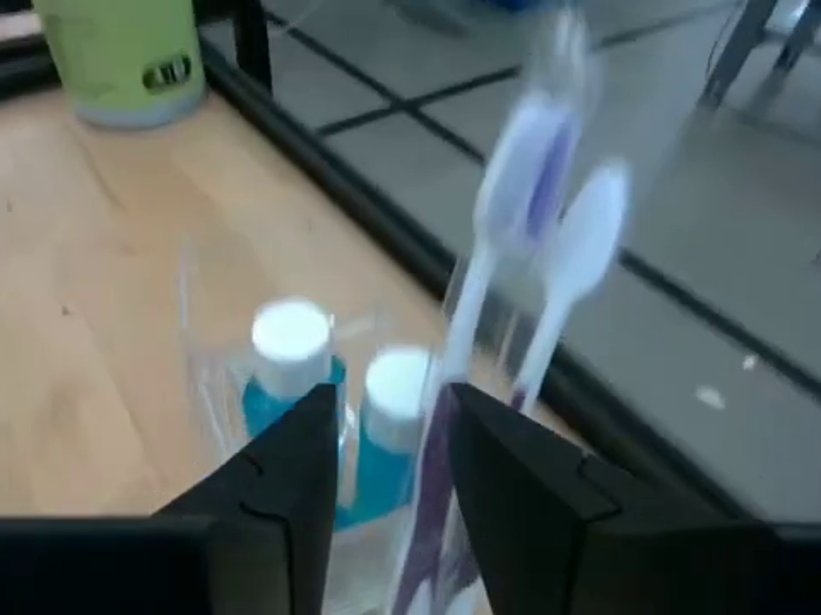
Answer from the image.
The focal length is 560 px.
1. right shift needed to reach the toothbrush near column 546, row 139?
yes
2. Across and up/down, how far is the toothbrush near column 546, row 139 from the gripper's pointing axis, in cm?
right 3.0 centimeters / up 4.9 centimeters
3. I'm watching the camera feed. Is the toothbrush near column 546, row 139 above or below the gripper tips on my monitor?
above
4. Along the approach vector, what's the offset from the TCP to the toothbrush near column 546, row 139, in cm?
1.6 centimeters
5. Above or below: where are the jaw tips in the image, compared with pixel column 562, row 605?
above
